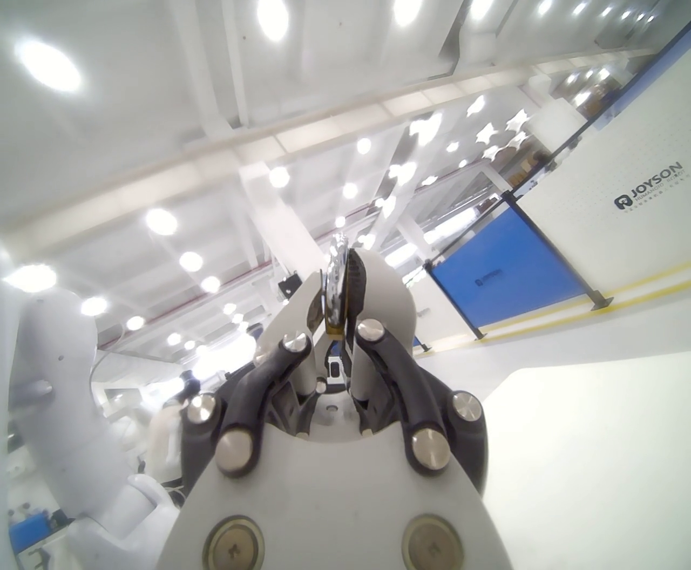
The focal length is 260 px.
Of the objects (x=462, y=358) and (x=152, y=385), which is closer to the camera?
(x=462, y=358)

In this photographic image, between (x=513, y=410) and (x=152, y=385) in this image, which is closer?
(x=513, y=410)

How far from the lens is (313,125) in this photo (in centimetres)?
284.2

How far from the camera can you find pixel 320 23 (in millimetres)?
2343

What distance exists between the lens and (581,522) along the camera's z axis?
24.4 cm

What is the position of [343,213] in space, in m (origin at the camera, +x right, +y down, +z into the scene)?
(0.096, -1.149, 4.747)

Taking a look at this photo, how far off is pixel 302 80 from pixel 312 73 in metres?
0.133

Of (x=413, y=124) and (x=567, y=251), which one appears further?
(x=413, y=124)

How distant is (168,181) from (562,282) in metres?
3.603

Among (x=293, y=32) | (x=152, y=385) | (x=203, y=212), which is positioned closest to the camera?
(x=293, y=32)

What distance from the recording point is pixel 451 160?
502.9 centimetres

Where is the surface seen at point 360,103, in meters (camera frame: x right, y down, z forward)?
(0.284, -2.085, 3.064)

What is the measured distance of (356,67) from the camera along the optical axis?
114.43 inches

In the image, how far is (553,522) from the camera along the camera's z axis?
267mm

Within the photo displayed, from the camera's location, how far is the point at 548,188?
1.876 m

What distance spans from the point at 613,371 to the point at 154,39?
307.3cm

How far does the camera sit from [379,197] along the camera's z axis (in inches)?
201.65

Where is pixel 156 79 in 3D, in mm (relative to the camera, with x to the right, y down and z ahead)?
(-1504, -1654, 2047)

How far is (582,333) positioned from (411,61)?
360.3 centimetres

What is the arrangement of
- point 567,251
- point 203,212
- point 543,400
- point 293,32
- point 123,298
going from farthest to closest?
point 123,298 → point 203,212 → point 293,32 → point 567,251 → point 543,400

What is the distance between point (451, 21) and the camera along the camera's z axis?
117.78 inches

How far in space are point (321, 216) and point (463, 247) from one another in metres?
2.512

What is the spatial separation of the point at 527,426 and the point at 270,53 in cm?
319.5
